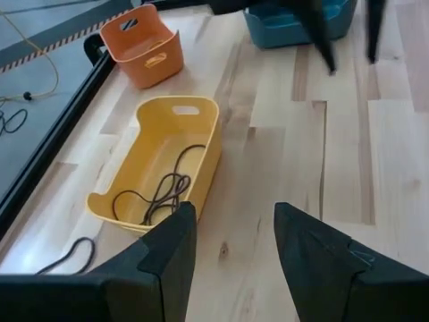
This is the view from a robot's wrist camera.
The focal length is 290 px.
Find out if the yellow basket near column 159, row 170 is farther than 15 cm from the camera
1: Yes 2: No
1
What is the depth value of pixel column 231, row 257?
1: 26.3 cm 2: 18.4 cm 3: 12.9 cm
1
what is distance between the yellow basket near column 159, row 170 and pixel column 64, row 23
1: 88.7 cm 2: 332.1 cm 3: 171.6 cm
2
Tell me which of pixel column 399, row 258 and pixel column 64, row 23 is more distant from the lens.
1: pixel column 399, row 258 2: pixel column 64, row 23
2
